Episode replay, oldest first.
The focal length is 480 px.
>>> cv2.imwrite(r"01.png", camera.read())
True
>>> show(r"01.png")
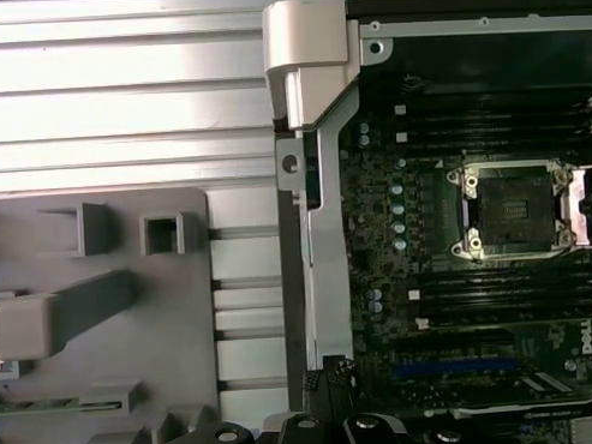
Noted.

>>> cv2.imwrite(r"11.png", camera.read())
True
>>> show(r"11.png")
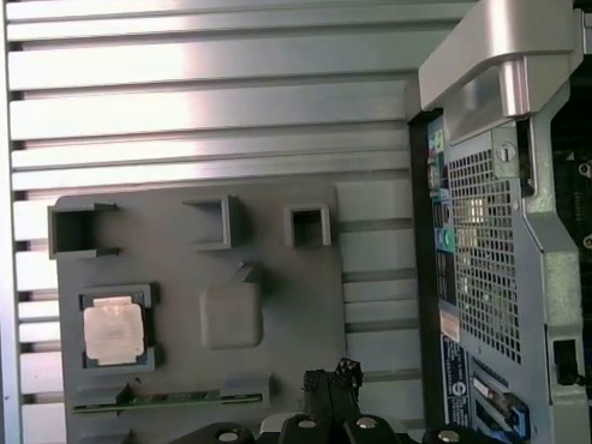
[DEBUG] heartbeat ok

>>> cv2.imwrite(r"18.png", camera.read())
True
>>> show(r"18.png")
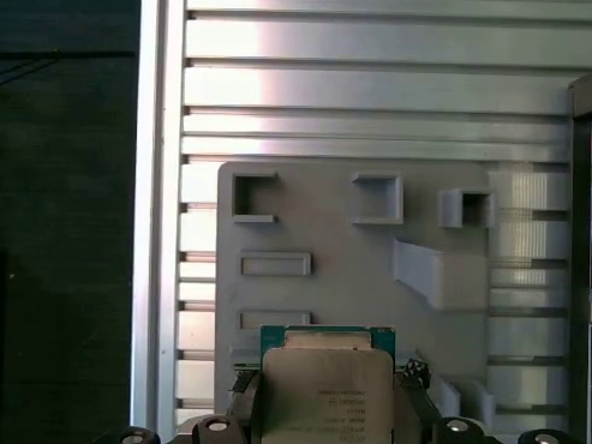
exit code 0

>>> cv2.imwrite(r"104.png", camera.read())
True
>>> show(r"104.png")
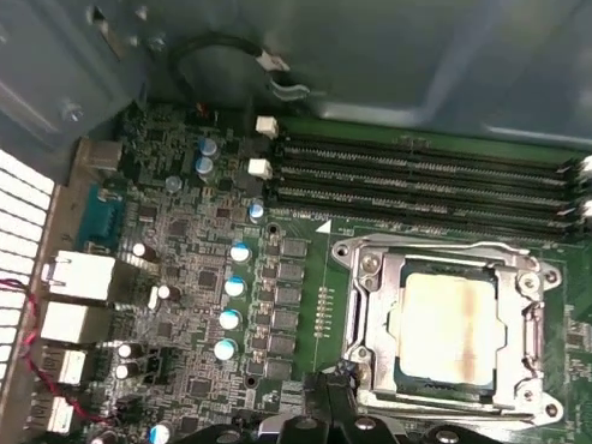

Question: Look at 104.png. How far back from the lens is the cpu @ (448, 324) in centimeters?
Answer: 20.2 centimetres

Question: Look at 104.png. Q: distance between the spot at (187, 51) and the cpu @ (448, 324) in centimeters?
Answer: 15.3 centimetres

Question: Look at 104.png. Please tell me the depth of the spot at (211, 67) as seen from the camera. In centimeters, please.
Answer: 19.7 centimetres

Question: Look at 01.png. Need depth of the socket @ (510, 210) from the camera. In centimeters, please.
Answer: 35.9 centimetres

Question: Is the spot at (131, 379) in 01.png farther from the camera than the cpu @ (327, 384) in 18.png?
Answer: yes

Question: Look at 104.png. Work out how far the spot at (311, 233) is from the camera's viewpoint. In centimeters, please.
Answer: 22.0 centimetres

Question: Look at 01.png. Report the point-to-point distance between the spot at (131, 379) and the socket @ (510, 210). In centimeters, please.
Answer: 32.0 centimetres

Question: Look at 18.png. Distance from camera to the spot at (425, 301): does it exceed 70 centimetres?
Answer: no

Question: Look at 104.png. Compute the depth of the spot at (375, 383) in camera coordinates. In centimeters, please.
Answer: 19.9 centimetres

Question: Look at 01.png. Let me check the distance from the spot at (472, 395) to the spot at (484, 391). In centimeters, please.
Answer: 1.1 centimetres

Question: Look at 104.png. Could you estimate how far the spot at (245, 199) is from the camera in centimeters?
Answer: 22.3 centimetres

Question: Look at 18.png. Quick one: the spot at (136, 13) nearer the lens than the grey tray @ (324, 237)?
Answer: no

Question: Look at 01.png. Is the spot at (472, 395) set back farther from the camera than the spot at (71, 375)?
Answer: no

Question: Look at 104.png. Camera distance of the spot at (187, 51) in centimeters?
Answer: 17.6 centimetres

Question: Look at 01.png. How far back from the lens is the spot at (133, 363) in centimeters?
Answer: 37.3 centimetres

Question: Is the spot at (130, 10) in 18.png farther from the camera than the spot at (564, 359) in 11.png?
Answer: yes

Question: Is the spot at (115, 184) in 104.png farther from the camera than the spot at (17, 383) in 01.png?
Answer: no

